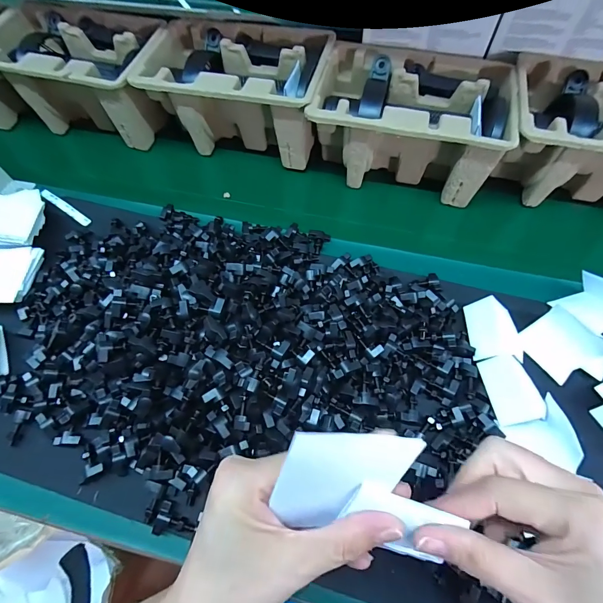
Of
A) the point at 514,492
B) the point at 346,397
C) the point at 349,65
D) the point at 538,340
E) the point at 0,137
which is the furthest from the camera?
the point at 0,137

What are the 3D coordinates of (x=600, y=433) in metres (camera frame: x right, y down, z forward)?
(0.274, 0.121, 0.334)

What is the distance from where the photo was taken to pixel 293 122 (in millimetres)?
428

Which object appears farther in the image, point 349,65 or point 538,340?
point 349,65

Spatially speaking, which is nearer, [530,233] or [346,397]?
[346,397]

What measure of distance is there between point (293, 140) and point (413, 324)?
27.2cm

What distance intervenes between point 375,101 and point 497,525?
16.20 inches

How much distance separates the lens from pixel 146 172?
550 mm

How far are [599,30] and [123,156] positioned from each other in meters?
0.615

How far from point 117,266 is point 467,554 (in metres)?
0.381

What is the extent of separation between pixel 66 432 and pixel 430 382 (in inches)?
13.30

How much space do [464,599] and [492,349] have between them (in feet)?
0.661

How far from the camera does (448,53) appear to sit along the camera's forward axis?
0.440m

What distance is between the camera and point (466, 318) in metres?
0.375

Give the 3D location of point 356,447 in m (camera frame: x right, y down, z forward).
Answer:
(0.025, 0.067, 0.166)

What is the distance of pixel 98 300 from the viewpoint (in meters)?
0.350

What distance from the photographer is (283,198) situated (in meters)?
0.536

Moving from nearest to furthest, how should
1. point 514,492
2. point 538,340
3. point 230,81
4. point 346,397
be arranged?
point 514,492
point 346,397
point 538,340
point 230,81

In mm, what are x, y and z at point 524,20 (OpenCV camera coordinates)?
(249, -314, 406)

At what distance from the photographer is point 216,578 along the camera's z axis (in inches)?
6.58

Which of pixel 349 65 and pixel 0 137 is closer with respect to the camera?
pixel 349 65

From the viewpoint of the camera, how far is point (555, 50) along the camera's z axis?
1.377ft

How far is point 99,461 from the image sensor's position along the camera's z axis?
32.2 centimetres
